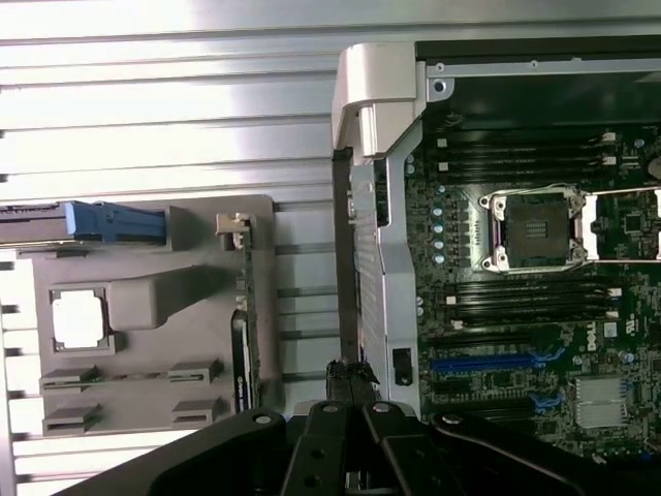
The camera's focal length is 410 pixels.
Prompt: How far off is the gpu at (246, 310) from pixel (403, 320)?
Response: 5.1 inches

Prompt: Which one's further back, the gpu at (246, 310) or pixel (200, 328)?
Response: Pixel (200, 328)

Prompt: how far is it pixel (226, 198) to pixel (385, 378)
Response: 8.8 inches

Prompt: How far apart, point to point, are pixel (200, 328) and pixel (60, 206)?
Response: 7.2 inches

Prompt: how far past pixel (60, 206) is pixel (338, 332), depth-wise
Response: 6.5 inches

